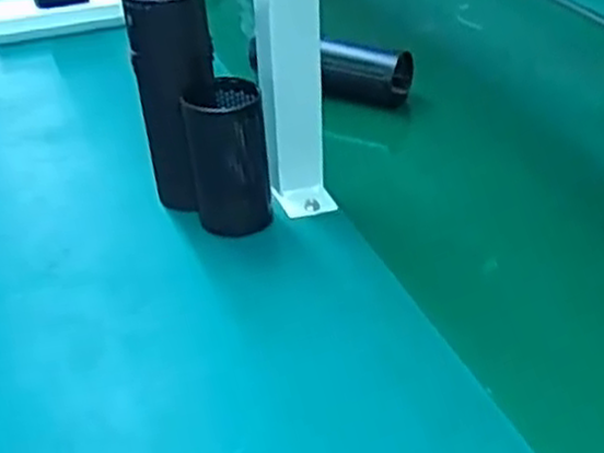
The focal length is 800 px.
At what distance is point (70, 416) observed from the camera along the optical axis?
18.31 inches

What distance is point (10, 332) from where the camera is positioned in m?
0.536

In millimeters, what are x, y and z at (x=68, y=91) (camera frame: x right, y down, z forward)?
(-222, -129, 827)

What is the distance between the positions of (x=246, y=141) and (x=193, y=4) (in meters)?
0.095

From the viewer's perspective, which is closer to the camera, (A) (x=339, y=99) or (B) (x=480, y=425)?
(B) (x=480, y=425)

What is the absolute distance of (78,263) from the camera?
575 millimetres

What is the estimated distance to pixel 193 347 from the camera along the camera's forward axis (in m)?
0.506

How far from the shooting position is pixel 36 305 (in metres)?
0.551

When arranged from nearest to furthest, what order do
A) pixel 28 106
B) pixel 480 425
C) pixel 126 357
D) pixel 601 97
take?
1. pixel 480 425
2. pixel 126 357
3. pixel 28 106
4. pixel 601 97

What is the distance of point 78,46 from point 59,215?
1.229 ft

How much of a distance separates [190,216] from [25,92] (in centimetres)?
30.0

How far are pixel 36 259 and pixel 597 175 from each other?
519 millimetres

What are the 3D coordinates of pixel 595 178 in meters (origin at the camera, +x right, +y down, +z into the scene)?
(0.294, -0.049, 0.774)

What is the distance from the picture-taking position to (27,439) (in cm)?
45.7

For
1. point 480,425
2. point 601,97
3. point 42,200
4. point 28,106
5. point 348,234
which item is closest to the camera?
point 480,425

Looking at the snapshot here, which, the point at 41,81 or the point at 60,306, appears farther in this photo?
the point at 41,81

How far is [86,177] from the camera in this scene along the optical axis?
2.224 feet

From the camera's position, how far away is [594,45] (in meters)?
1.181

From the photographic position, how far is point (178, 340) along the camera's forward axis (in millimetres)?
508

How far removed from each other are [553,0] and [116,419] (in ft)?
3.082

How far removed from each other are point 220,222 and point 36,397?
189mm

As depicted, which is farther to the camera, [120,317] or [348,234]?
[348,234]

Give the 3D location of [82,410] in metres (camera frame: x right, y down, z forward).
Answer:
(-0.123, 0.105, 0.468)
